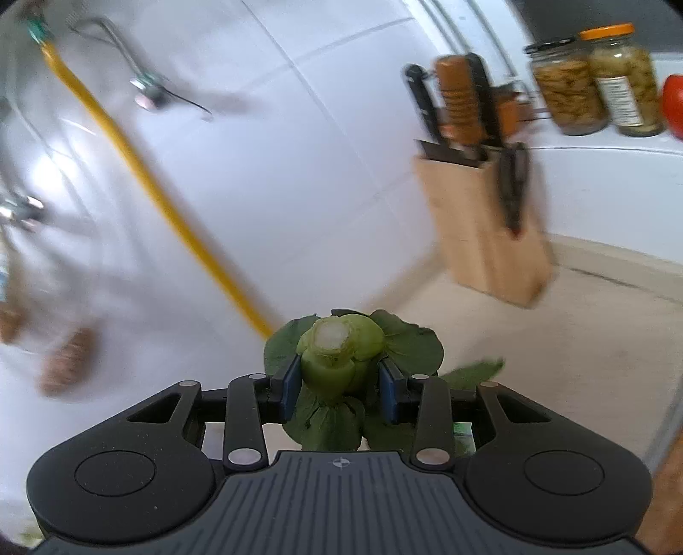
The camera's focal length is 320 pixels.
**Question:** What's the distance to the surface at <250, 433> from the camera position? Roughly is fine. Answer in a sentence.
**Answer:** Its depth is about 6 centimetres.

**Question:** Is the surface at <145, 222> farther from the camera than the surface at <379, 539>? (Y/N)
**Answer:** Y

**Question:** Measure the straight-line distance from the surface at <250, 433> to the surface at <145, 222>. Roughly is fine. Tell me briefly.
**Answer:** Roughly 41 centimetres in a straight line.

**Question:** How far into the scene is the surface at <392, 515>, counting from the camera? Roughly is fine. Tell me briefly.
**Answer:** About 4 centimetres.

